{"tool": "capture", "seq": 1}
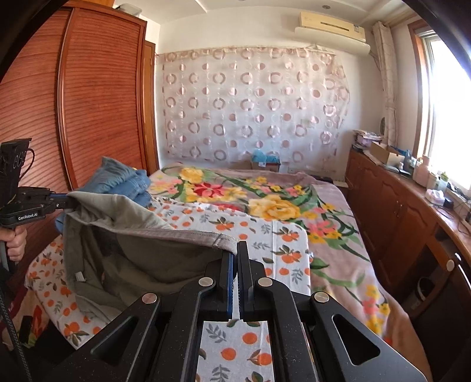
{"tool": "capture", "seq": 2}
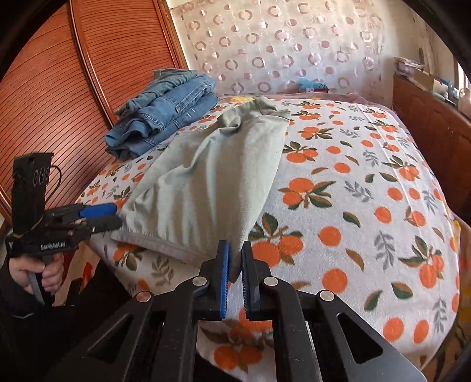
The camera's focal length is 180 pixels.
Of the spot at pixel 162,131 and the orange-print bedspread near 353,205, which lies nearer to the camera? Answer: orange-print bedspread near 353,205
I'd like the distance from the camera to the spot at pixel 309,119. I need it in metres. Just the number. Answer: 0.29
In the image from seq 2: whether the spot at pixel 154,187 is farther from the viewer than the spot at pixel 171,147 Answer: No
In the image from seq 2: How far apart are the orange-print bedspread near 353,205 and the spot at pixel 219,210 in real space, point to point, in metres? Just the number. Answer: 0.13
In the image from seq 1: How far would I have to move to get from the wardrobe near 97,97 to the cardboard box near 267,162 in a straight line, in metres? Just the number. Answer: 1.70
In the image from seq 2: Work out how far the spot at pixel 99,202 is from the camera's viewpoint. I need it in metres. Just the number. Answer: 0.28
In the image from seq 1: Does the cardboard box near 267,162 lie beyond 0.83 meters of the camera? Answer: Yes
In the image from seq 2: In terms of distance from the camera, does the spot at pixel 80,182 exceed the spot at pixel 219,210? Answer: Yes
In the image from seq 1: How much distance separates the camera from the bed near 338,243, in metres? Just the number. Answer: 0.73
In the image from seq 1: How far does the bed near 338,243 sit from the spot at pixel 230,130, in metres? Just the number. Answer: 1.72
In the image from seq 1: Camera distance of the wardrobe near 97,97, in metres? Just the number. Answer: 0.74
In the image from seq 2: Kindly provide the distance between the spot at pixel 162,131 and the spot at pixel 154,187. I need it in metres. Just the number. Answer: 0.20
